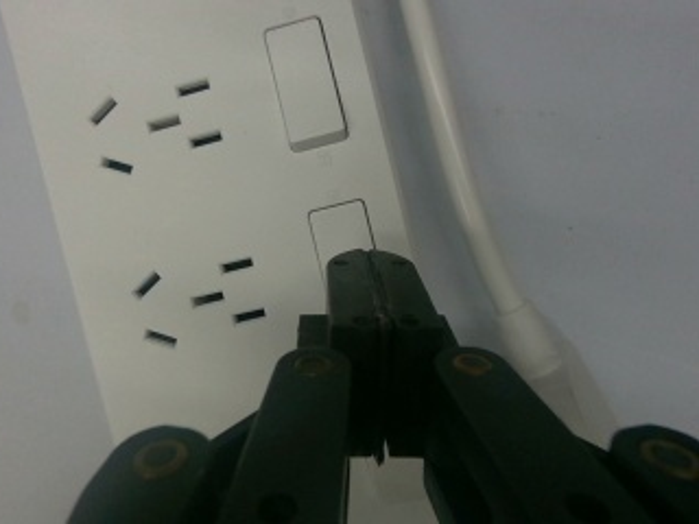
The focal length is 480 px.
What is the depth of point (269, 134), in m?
0.11
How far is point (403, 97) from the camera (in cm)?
13.4
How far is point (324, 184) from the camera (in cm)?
11.3
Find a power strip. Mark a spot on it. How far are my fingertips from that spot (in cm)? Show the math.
Where the fingertips would meet: pixel (362, 289), depth: about 11.2 cm
Power strip: pixel (202, 103), depth: about 11.4 cm
Forward = object depth - fingertip depth = 11.4 - 11.2 = 0.2 cm
Right of the fingertips: about -3.8 cm
Down from the fingertips: about -4.5 cm
Total distance = sqrt(forward^2 + right^2 + down^2) = sqrt(0.2^2 + (-3.8)^2 + (-4.5)^2) = 5.9 cm
